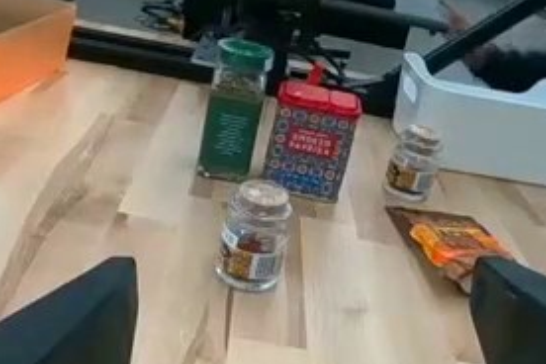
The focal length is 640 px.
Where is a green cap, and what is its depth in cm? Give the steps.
Pixel: (246, 56)
Endpoints: (220, 54), (272, 54)
Apparent span = 272 − 220 = 52 px
Actual span ≈ 4.0 cm
Depth = focal length × actual span ÷ apparent span = 640 × 4.0 ÷ 52 = 49.2 cm
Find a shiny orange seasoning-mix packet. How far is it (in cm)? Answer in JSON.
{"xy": [452, 240], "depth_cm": 47.6}
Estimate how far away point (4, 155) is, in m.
0.50
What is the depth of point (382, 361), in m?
0.36
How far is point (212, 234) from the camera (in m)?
0.45
